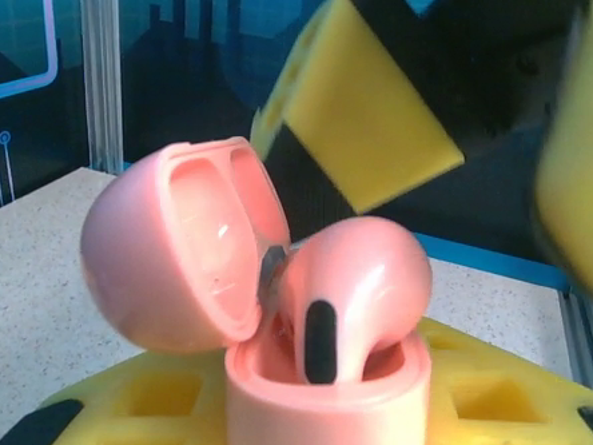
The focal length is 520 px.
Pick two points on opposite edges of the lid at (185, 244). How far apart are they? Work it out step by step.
Real span ≈ 2.2 cm
Edge pixels: (169, 146), (203, 349)
Span in pixels = √((203 - 169)² + (349 - 146)²) = 206 px
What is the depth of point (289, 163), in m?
0.12
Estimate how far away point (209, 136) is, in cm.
79.9
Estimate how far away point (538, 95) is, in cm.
13.8
